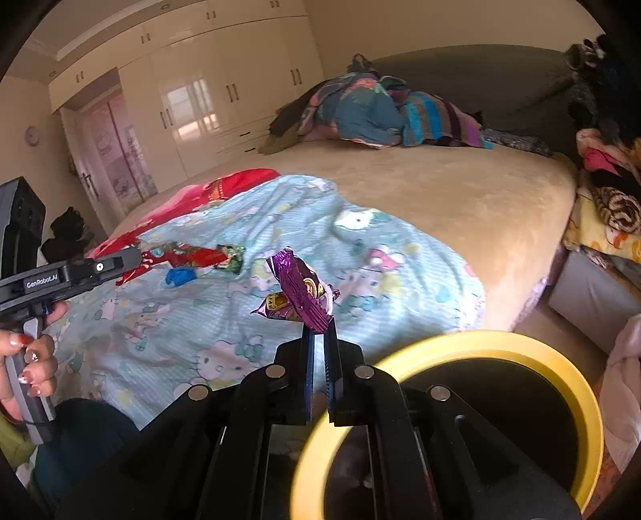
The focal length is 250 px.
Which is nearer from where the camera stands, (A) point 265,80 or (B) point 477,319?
(B) point 477,319

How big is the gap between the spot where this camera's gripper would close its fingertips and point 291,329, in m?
0.147

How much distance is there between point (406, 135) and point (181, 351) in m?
1.074

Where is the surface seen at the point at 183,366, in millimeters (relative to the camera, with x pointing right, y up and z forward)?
(-163, -125, 244)

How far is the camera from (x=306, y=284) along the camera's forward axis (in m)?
0.113

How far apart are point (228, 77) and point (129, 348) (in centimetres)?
294.5

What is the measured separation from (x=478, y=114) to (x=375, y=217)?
1.290 meters

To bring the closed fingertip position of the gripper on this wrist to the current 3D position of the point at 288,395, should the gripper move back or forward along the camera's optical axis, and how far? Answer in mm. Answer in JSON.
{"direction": "back", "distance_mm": 57}

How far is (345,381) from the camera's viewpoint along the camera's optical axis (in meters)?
0.077

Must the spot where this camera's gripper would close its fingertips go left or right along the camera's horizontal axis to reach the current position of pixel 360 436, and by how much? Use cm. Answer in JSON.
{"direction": "right", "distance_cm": 3.4}

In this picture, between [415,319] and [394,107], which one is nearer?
[415,319]

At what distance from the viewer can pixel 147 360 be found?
254 millimetres

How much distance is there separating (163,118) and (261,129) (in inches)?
46.94

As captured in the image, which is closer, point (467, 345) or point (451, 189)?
point (467, 345)

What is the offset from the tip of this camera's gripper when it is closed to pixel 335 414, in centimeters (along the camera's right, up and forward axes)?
(0.4, -1.1, -6.3)

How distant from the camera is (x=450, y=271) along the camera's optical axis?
1.034ft

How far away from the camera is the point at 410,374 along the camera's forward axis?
191mm

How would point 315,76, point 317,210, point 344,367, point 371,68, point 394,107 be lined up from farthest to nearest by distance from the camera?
point 315,76 > point 371,68 > point 394,107 > point 317,210 > point 344,367

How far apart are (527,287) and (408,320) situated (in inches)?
17.47

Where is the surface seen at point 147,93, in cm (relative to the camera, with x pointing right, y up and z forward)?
(-187.2, 185.2, 170.0)

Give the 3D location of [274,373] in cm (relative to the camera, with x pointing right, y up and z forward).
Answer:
(-1.5, -3.8, 7.7)

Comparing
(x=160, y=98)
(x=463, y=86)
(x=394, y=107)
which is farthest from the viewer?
(x=160, y=98)

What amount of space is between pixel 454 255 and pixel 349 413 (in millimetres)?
334

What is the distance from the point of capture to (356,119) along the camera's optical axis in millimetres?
900

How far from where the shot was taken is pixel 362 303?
0.268m

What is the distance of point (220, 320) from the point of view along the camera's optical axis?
309mm

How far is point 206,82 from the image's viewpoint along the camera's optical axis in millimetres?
1975
